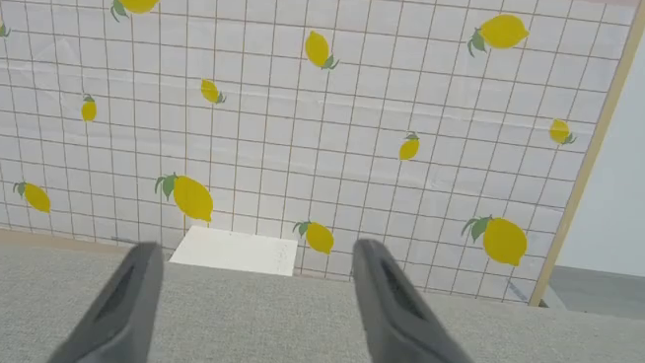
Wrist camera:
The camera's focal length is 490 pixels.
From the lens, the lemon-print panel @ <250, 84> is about 846 mm away.
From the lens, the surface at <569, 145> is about 878 mm away.
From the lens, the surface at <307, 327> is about 359 mm away.
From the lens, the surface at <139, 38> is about 818 mm away.
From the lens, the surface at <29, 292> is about 351 mm away.
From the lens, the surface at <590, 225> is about 1125 mm away.
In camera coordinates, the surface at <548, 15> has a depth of 813 mm.
